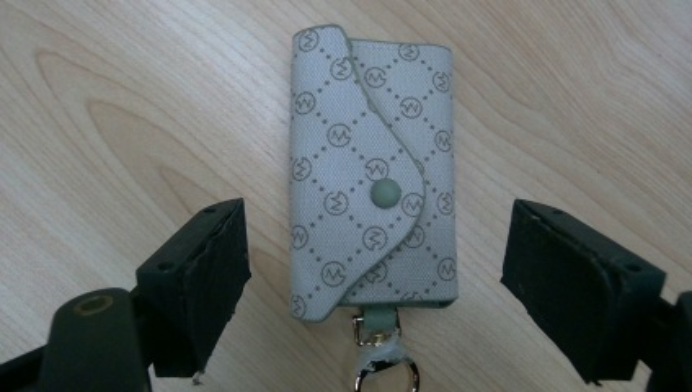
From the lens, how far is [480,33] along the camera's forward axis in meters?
0.161

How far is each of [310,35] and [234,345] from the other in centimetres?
12.3

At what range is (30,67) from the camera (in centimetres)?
14.1

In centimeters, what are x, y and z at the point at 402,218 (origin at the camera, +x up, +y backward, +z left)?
(-0.8, -12.4, -2.0)

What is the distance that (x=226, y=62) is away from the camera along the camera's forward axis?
14.9cm

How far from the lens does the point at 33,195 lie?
0.451 feet

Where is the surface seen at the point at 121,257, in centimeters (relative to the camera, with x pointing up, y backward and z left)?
(-2.4, -13.9, 8.8)

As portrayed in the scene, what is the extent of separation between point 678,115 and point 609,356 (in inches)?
6.52

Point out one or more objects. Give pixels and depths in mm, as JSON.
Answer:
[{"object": "patterned key pouch", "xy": [372, 172], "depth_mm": 126}]

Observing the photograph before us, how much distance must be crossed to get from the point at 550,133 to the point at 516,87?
2.6 centimetres

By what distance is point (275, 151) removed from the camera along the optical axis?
0.148 meters

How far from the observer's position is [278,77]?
0.151 metres

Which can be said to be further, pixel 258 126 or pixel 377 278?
pixel 258 126

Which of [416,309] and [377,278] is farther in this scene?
[416,309]

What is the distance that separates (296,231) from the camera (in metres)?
0.126

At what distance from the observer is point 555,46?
0.164 metres
